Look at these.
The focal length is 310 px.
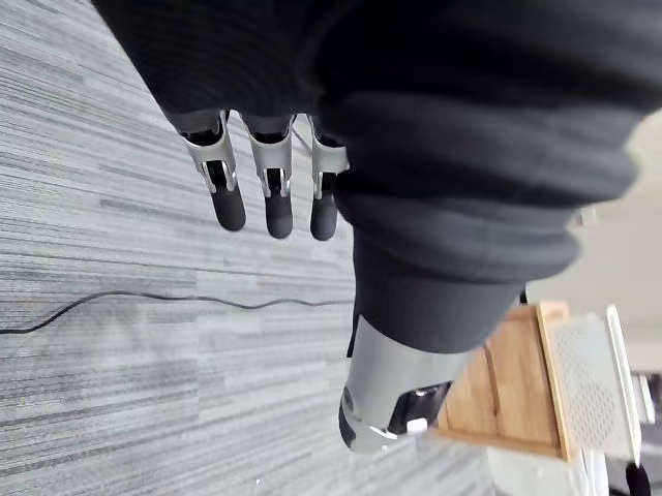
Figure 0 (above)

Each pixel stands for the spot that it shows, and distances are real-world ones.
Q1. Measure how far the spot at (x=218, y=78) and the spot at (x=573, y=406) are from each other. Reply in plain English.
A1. They're about 1245 mm apart.

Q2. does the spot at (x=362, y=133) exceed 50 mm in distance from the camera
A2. Yep.

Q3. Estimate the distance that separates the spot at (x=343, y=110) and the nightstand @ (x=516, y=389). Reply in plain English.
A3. Around 1254 mm, point to point.

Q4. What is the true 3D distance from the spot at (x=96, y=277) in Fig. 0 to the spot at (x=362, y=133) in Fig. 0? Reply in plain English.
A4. I get 654 mm.

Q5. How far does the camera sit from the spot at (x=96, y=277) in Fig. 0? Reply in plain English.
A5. Approximately 551 mm.

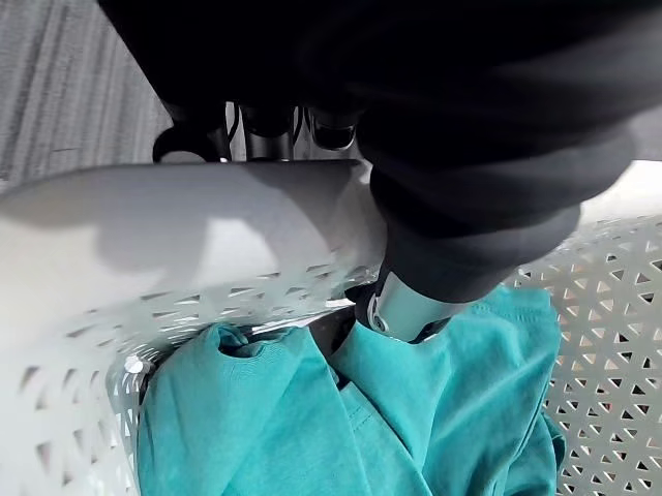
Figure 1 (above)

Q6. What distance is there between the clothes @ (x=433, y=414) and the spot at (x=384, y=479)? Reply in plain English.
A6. My estimate is 43 mm.

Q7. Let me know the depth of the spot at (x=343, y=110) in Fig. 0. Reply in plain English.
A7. Looks like 62 mm.

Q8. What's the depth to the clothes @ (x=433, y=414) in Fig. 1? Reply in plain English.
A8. Estimated at 178 mm.

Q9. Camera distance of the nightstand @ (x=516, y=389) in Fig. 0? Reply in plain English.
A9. Approximately 1056 mm.

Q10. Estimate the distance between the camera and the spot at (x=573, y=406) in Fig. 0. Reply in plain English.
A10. I'd estimate 945 mm.

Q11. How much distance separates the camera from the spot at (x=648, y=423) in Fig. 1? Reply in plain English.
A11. Maybe 200 mm.

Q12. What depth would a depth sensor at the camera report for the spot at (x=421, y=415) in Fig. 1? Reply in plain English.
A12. 174 mm from the camera.

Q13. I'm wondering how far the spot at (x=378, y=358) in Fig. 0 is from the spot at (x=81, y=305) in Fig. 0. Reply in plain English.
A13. The distance is about 630 mm.

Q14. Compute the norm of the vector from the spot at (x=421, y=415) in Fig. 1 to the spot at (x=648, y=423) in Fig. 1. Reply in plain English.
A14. ~160 mm

